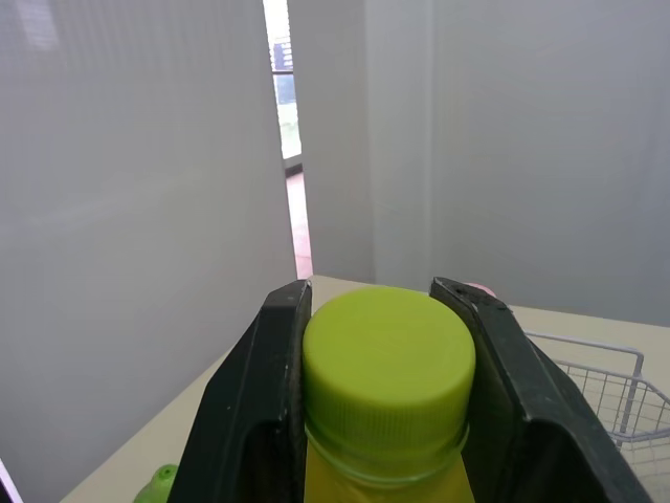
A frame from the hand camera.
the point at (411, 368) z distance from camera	0.067 m
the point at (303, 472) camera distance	0.062 m
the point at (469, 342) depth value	0.072 m
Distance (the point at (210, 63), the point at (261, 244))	0.371 m
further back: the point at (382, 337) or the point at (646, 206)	the point at (646, 206)
